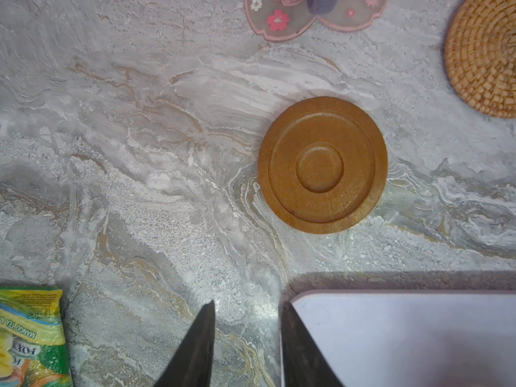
Does the rattan disc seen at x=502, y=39 fall inside the right half of the frame?
=> yes
Suppose a robot must pull the rattan disc, not push it, so it ends up further off-centre in the image. Which side of the rattan disc should the gripper hold, right or left?
=> right
